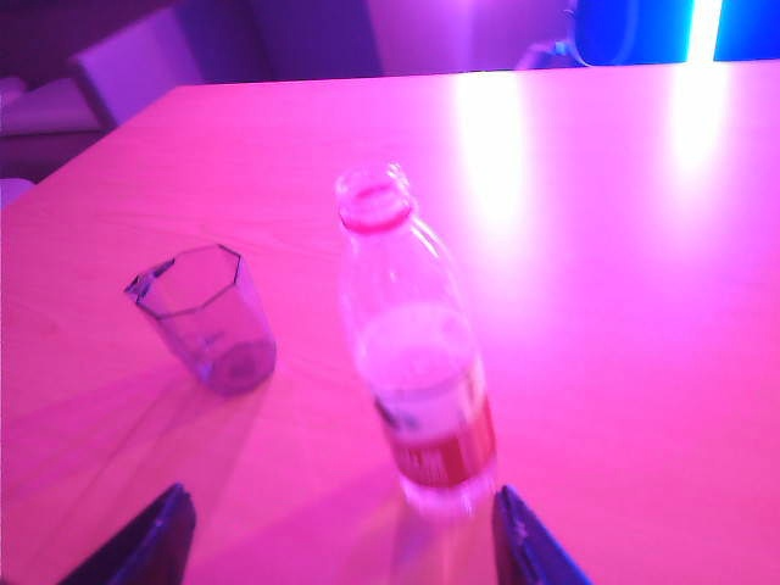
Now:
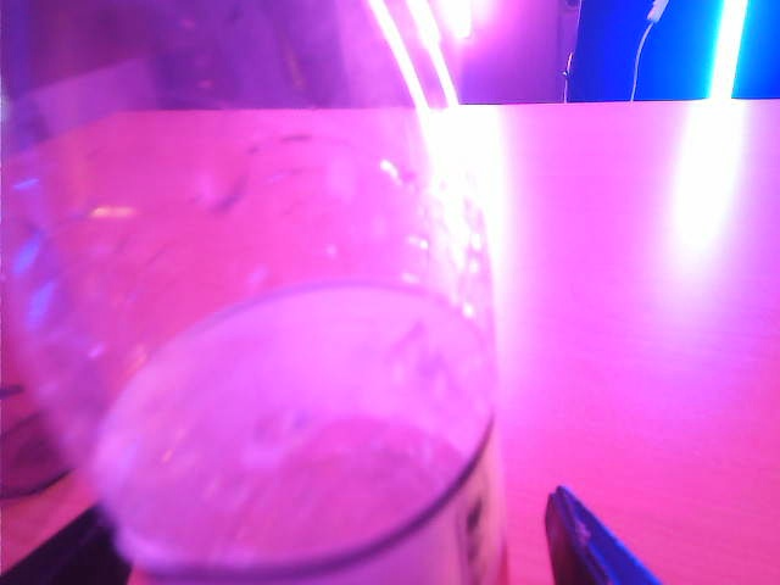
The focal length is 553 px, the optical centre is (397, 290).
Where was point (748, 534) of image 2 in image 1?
[623, 395]
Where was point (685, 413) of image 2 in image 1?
[604, 333]
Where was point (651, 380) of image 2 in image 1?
[589, 314]
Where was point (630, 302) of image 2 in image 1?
[586, 261]
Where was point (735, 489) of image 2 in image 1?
[622, 373]
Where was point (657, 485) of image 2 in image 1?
[581, 373]
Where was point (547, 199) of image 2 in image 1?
[541, 174]
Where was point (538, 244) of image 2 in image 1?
[531, 216]
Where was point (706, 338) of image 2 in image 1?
[628, 284]
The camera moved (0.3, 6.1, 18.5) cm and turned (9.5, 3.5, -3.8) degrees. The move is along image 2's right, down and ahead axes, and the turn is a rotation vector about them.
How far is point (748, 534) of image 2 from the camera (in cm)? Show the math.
In image 1: (623, 395)
Lens distortion: small
Without the rotation = (623, 395) rotated by (-9.5, -3.5, 3.8) degrees = (584, 505)
Parallax in x = 584 - 748 = -164 px
Pixels from centre = 584 - 397 = 187 px
Depth = (focal length × move right - pixels from centre × move ahead) / parallax = (553 × 0.3 - 187 × 18.5) / (-164) = (165.9 - 3459.5) / (-164) = -3293.6 / (-164) = 20.1 cm
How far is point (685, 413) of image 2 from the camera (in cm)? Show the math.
In image 1: (604, 333)
Lens distortion: small
Without the rotation = (604, 333) rotated by (-9.5, -3.5, 3.8) degrees = (565, 438)
Parallax in x = 565 - 685 = -120 px
Pixels from centre = 565 - 397 = 168 px
Depth = (focal length × move right - pixels from centre × move ahead) / parallax = (553 × 0.3 - 168 × 18.5) / (-120) = (165.9 - 3108) / (-120) = -2942.1 / (-120) = 24.5 cm
